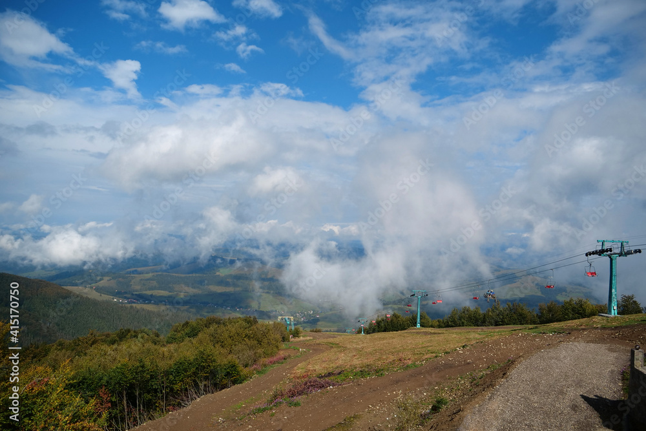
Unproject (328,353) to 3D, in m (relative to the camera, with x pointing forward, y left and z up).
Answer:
(52.28, -0.89, -22.45)

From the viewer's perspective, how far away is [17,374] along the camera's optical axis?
771 inches

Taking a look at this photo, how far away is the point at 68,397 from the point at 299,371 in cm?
2493

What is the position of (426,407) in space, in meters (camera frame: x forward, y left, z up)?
(19.45, -6.23, -11.59)

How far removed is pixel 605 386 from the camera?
55.8ft

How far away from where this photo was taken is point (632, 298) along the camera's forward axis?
223ft

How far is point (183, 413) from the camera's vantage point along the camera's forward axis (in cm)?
3309

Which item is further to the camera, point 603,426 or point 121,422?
point 121,422

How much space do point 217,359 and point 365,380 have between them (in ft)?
83.4

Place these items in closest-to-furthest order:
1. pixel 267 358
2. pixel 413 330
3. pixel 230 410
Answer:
pixel 230 410 < pixel 267 358 < pixel 413 330

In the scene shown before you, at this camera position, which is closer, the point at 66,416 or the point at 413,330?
the point at 66,416

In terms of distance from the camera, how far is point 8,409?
60.7 feet

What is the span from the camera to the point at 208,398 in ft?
122

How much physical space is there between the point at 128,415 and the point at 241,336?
69.9ft

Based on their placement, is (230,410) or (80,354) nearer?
(230,410)

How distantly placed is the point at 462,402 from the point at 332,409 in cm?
948

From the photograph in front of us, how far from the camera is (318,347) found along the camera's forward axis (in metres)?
65.6

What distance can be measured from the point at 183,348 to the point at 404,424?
43371 millimetres

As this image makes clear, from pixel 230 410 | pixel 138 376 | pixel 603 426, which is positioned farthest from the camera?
pixel 138 376

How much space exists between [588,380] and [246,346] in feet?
164

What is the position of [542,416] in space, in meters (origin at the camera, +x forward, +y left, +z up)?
(15.12, -10.33, -9.43)

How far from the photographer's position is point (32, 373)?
20953 mm

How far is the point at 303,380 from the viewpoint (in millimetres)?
33531
